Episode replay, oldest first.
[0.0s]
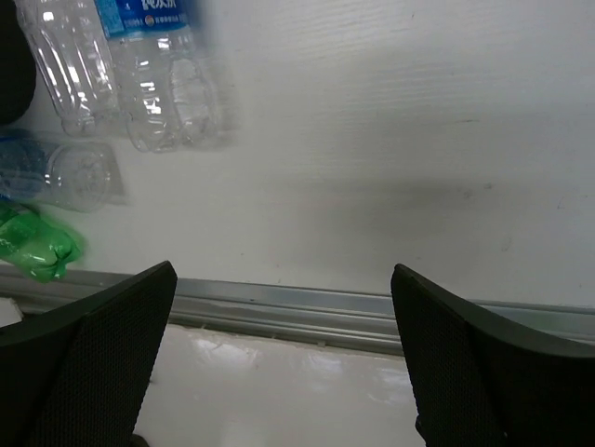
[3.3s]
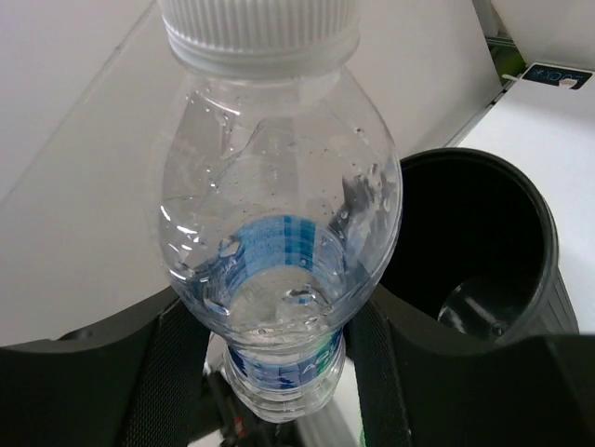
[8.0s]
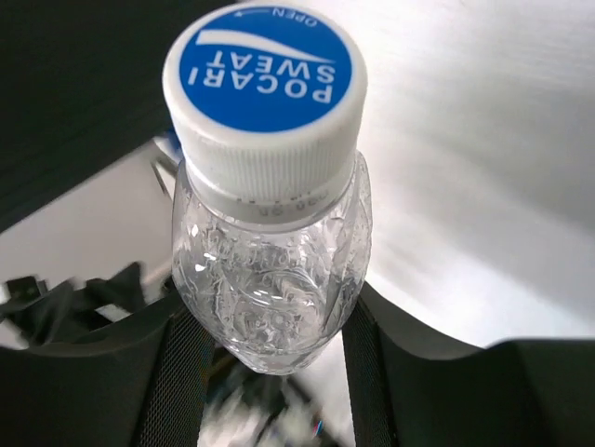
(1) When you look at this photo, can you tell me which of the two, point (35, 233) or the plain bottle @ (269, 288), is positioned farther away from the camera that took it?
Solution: point (35, 233)
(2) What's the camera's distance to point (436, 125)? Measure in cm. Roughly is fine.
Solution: 20 centimeters
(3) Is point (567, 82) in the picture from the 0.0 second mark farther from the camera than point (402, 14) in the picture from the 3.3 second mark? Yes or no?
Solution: no
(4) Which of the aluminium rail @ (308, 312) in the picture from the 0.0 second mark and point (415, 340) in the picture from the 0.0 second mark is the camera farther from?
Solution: the aluminium rail @ (308, 312) in the picture from the 0.0 second mark
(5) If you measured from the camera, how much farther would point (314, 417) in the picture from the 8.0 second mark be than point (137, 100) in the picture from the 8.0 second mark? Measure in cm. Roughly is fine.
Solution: 64 centimeters
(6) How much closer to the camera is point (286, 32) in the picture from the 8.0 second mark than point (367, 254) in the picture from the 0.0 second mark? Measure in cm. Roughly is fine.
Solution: 25 centimeters
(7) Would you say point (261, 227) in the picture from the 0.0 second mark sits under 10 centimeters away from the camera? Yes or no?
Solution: no
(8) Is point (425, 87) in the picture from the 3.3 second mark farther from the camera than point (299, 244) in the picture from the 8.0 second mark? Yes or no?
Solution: yes
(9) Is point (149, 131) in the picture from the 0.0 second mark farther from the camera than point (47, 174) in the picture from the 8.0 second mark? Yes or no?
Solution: yes
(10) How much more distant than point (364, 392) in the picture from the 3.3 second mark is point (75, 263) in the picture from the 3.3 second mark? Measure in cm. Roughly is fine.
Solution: 49 centimeters
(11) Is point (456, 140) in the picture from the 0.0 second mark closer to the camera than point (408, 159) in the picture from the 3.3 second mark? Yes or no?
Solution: yes
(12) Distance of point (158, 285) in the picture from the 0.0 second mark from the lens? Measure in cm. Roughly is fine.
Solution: 13 centimeters
